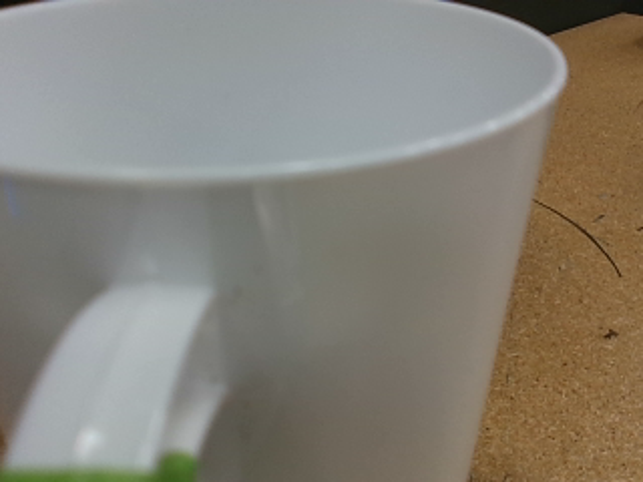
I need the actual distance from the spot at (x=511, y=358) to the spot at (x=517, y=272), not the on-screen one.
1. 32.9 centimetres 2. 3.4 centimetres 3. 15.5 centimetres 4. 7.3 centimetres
4.
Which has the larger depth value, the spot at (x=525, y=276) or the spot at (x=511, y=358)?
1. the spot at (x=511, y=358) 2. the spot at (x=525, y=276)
2.
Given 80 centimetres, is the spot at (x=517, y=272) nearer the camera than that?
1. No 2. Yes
2.
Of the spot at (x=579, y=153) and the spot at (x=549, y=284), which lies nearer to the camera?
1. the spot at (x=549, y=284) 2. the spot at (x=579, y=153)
1.
